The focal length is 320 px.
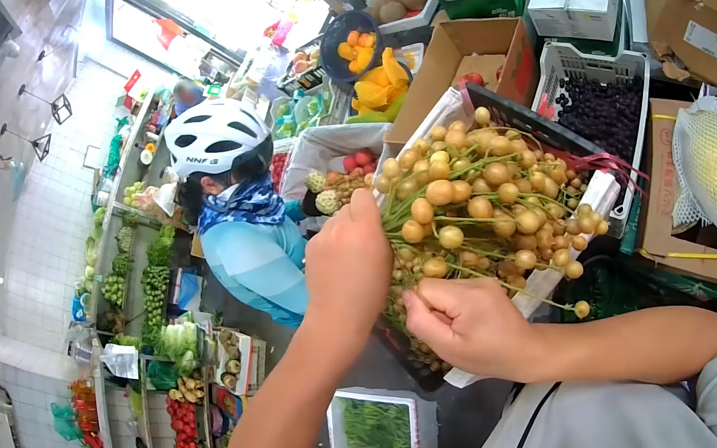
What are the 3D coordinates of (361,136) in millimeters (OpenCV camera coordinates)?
(7, -314, 1144)

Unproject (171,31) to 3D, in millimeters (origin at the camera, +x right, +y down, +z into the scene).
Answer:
(-1983, -1897, 2437)

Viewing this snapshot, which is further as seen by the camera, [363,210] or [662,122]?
[662,122]

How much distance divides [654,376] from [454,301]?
24.7cm

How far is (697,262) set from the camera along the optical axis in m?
0.445

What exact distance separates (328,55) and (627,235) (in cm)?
151.3

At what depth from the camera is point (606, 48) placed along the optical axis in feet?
2.210

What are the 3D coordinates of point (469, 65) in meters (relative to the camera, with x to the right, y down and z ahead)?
(0.408, -0.606, 1.072)

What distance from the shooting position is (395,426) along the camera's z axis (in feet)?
4.656

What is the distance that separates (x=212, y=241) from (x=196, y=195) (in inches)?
4.97

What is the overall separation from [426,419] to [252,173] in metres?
1.357

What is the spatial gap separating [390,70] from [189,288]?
3.577 m

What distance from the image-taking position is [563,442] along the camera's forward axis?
0.698 ft

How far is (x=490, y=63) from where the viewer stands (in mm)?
1018

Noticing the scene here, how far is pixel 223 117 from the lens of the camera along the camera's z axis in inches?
24.34

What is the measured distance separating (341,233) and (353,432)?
176.2 cm

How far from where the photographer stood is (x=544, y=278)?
1.289ft

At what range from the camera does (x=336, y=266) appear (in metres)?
0.282

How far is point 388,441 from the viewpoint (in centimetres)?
146.2
